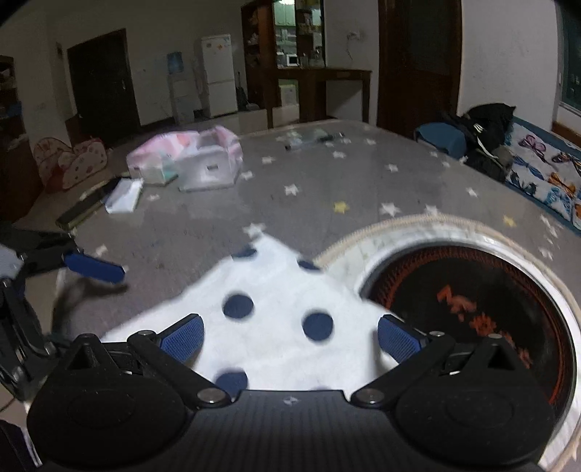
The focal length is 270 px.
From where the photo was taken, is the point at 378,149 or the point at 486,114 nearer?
the point at 378,149

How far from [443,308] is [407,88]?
2596 millimetres

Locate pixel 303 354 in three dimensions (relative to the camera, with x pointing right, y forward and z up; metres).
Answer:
(0.008, 0.144, -0.058)

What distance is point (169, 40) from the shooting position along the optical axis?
9.976 ft

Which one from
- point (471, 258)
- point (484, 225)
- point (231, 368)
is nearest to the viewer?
point (231, 368)

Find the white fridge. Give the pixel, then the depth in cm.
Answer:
(218,76), 349.5 cm

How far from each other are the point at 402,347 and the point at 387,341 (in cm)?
1.5

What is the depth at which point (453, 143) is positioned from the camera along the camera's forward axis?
43.63 inches

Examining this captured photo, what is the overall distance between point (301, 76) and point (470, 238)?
2423 mm

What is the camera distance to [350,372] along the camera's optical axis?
13.4 centimetres

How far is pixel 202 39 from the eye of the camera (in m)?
3.045

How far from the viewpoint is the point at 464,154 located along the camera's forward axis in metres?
1.195

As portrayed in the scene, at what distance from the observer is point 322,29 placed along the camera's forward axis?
233.3 cm

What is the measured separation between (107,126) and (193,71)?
1666 millimetres

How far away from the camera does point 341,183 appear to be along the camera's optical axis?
1.213 feet

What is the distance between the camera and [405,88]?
2043mm

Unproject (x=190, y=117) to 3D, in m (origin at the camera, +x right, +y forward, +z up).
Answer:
(-1.658, 3.874, 2.223)

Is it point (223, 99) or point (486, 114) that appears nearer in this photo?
point (486, 114)
